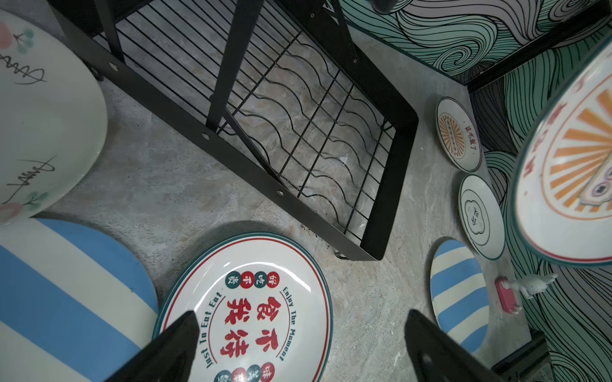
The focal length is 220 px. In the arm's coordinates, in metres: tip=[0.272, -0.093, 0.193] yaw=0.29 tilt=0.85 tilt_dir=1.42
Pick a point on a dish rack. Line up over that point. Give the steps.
Dish rack: at (397, 166)
Going straight down, the gripper lands at: (230, 285)
Error right in the picture ~ 0.251 m
Error up in the picture ~ 0.169 m
Picture right, in the arm's axes = (cos(yaw), sin(yaw)) = (cos(0.29), sin(0.29)) = (0.958, 0.286)
Picture up, in the arm's axes = (-sin(yaw), cos(yaw)) = (-0.286, 0.958)
Move = error right * picture right + error up * picture up = 0.251 * (0.958, 0.286) + 0.169 * (-0.286, 0.958) = (0.192, 0.234) m
Target = tip + move = (0.272, -0.093) + (0.192, 0.234) = (0.464, 0.141) m
Distance to move = sqrt(0.192**2 + 0.234**2) = 0.303 m
Lined up already (within 0.02 m)? 0.303 >= 0.02, so no
